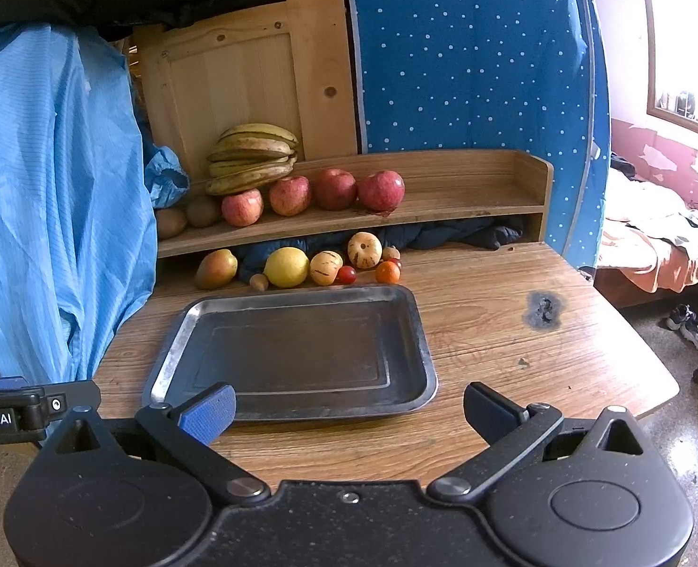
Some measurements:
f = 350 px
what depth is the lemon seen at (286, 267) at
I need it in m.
~0.459 m

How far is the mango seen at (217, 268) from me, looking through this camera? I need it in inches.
~19.0 in

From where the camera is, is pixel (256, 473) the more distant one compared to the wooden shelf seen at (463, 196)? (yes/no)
No

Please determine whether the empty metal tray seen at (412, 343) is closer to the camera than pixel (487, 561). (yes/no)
No

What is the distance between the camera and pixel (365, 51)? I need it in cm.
~45.5 cm

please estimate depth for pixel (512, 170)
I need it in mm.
~566 mm

